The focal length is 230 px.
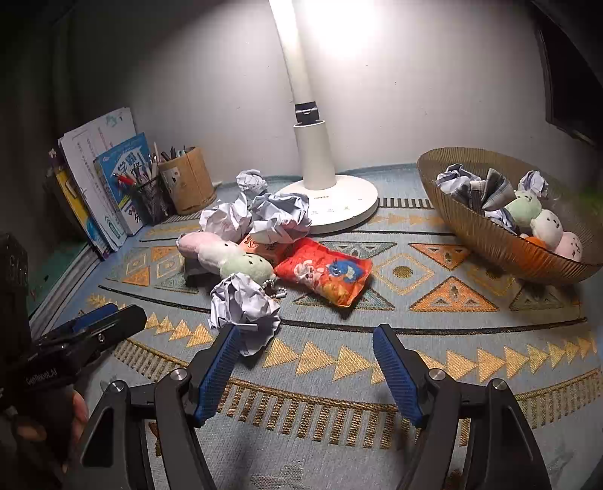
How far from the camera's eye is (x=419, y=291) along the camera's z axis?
0.607ft

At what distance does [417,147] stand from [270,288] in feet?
1.06

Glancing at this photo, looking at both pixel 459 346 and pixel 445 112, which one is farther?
pixel 445 112

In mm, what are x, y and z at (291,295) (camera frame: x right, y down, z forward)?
(-11, 26, 212)

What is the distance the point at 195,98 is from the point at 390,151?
1.272ft

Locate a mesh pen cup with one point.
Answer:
[153, 196]

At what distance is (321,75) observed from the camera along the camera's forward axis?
274 millimetres

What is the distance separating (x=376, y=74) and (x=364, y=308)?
0.34 m

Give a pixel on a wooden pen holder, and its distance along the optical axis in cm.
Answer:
[189, 181], 37.9 cm

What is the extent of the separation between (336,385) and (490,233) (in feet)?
0.51

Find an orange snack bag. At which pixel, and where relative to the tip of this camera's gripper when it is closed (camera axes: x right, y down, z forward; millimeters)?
[324,273], offset (16, -31, 64)

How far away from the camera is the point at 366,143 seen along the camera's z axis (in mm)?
338

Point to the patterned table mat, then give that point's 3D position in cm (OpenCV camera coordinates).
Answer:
(471, 339), at (12.9, 5.6, 13.9)

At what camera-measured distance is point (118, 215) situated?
1.279ft

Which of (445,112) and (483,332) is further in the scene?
(445,112)

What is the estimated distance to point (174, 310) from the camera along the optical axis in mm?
226

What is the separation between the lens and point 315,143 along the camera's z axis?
0.29 m

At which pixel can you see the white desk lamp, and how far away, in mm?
(332, 204), 292 mm

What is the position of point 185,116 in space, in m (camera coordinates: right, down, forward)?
(-0.247, -0.315, 0.362)

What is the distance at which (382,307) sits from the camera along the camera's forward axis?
0.602 feet

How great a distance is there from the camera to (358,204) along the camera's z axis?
281 millimetres

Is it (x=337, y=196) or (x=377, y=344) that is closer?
(x=377, y=344)

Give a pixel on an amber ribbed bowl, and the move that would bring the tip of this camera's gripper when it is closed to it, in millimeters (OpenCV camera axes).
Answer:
(501,241), offset (142, -55, -6)
